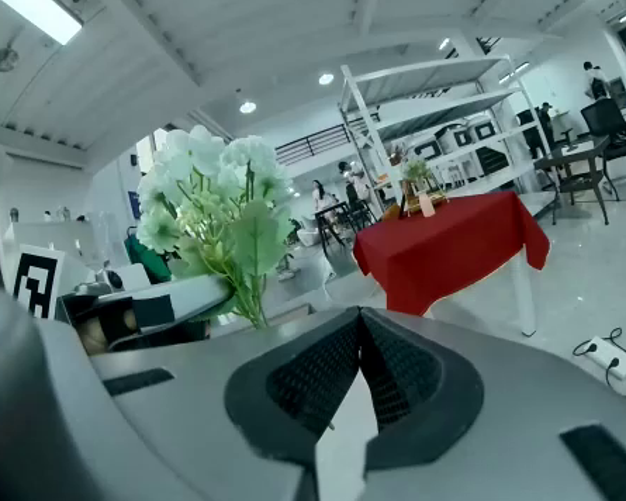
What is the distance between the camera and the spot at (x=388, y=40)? 1.60 meters.
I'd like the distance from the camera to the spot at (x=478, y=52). 1.42 meters.
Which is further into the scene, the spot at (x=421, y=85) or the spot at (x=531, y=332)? The spot at (x=421, y=85).
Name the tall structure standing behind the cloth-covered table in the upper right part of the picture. It is a white metal shelving unit.
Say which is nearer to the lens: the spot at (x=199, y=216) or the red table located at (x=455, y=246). The spot at (x=199, y=216).
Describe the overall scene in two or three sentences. This is a bright, high-ceilinged indoor space with white walls and a shiny pale floor, seen past the dark jaws of a gripper. A bunch of pale artificial-looking flowers stands on the left, and a table draped in red cloth is on the right. Metal shelving, chairs and a few people are in the background.
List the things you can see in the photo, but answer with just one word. Flowers
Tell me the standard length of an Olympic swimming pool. An Olympic swimming pool is 50 metres long.
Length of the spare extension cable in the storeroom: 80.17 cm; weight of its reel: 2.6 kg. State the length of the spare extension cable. The spare extension cable is 80.17 cm long.
